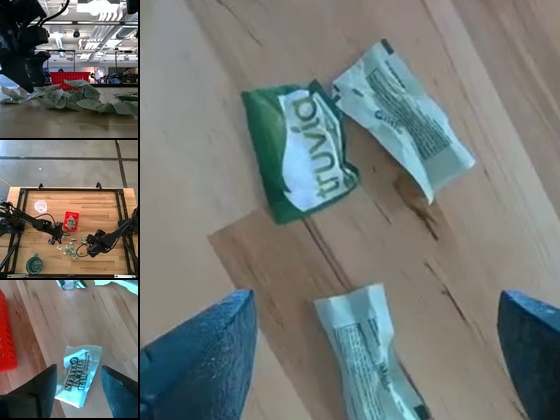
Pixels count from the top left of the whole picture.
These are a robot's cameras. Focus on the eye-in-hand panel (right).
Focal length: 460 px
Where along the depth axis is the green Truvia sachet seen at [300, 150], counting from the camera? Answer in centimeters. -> 17.5 centimeters from the camera.
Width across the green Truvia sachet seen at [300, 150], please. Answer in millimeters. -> 35 millimeters, roughly.
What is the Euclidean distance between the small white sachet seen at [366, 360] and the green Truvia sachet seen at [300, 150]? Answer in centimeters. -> It comes to 8.7 centimeters.
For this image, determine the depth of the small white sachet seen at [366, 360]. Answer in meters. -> Looks like 0.183 meters.
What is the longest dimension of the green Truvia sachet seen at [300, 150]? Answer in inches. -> Roughly 1.9 inches.
